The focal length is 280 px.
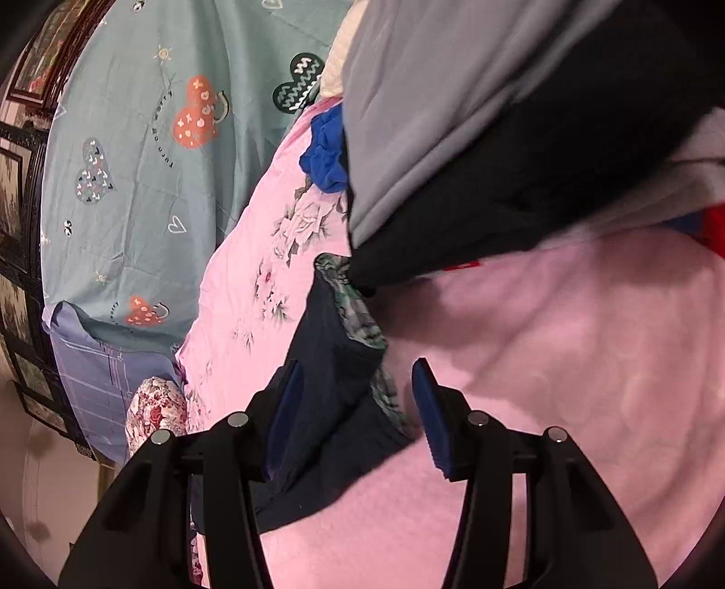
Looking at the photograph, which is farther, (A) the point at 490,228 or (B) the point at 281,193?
(B) the point at 281,193

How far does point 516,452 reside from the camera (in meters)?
0.063

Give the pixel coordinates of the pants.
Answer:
(335, 362)

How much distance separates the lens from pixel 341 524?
14.5 centimetres

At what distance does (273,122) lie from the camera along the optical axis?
1.617 ft

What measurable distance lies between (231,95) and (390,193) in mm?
561

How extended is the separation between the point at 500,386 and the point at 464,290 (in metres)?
0.060

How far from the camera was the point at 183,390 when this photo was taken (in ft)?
2.483

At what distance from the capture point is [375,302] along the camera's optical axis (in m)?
0.208

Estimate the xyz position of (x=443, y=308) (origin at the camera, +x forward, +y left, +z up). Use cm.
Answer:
(15.9, -5.0, -0.8)

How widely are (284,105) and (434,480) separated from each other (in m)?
0.653

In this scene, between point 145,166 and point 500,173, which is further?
point 145,166

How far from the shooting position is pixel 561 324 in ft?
0.328

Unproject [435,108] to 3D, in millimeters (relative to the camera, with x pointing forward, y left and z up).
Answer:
(80, -27, 66)

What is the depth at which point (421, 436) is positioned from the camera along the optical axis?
5.25 inches

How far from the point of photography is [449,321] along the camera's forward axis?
15.3 centimetres

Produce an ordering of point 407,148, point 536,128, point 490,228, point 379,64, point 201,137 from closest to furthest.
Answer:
point 536,128, point 490,228, point 407,148, point 379,64, point 201,137

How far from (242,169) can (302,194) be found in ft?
0.796
